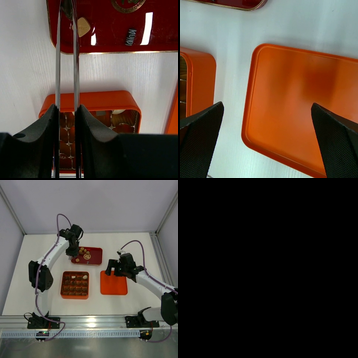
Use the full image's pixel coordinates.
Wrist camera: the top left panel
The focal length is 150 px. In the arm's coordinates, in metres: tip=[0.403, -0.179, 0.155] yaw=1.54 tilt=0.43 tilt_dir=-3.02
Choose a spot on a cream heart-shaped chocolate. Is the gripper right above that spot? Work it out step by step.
Cream heart-shaped chocolate: pixel (82, 26)
Going straight down, the gripper lands at: (73, 67)
Error right in the image ≈ 0.014 m
Error up in the image ≈ 0.071 m
Image right, in the arm's axes = (cos(yaw), sin(yaw)) = (cos(1.54), sin(1.54)) = (0.031, 1.000)
Image up, in the arm's axes = (-sin(yaw), cos(yaw)) = (-1.000, 0.031)
Move = error right × image right + error up × image up = 0.014 × (0.031, 1.000) + 0.071 × (-1.000, 0.031) = (-0.071, 0.016) m
New position = tip + move = (0.403, -0.179) + (-0.071, 0.016) = (0.332, -0.163) m
Length of the move = √((-0.071)² + 0.016²) = 0.073 m
Lined up (within 0.02 m)? 0.073 ≥ 0.02, so no
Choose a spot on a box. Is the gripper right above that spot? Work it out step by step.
Box: pixel (89, 100)
Going straight down, the gripper lands at: (73, 67)
Error right in the image ≈ 0.031 m
Error up in the image ≈ -0.054 m
Image right, in the arm's axes = (cos(yaw), sin(yaw)) = (cos(1.54), sin(1.54)) = (0.031, 1.000)
Image up, in the arm's axes = (-sin(yaw), cos(yaw)) = (-1.000, 0.031)
Move = error right × image right + error up × image up = 0.031 × (0.031, 1.000) + (-0.054) × (-1.000, 0.031) = (0.055, 0.029) m
New position = tip + move = (0.403, -0.179) + (0.055, 0.029) = (0.458, -0.150) m
Length of the move = √(0.055² + 0.029²) = 0.062 m
Lined up (within 0.02 m)? 0.062 ≥ 0.02, so no
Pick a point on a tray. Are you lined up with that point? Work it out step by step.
Tray: pixel (159, 37)
Going straight down, the gripper lands at: (73, 67)
Error right in the image ≈ 0.140 m
Error up in the image ≈ 0.056 m
Image right, in the arm's axes = (cos(yaw), sin(yaw)) = (cos(1.54), sin(1.54)) = (0.031, 1.000)
Image up, in the arm's axes = (-sin(yaw), cos(yaw)) = (-1.000, 0.031)
Move = error right × image right + error up × image up = 0.140 × (0.031, 1.000) + 0.056 × (-1.000, 0.031) = (-0.052, 0.142) m
New position = tip + move = (0.403, -0.179) + (-0.052, 0.142) = (0.351, -0.037) m
Length of the move = √((-0.052)² + 0.142²) = 0.151 m
Lined up (within 0.02 m)? 0.151 ≥ 0.02, so no
